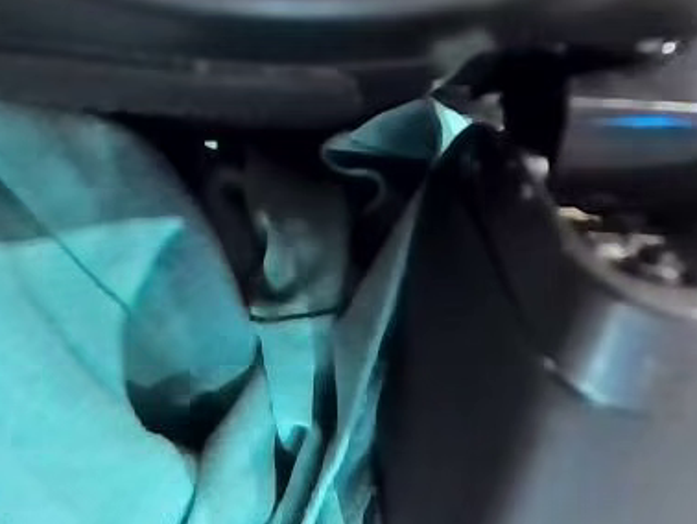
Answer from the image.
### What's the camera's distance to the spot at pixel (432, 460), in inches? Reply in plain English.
The spot at pixel (432, 460) lies at roughly 2.5 in from the camera.

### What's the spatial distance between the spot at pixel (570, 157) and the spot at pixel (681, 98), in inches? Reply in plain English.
The real-world distance between the spot at pixel (570, 157) and the spot at pixel (681, 98) is approximately 0.4 in.

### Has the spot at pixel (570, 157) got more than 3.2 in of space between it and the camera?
No.

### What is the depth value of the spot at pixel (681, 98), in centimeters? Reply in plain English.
The z-distance from the camera to the spot at pixel (681, 98) is 5.2 cm.

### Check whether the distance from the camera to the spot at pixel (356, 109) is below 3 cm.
No.

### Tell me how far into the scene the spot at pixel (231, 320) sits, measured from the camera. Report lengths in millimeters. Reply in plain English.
The distance between the lens and the spot at pixel (231, 320) is 74 mm.

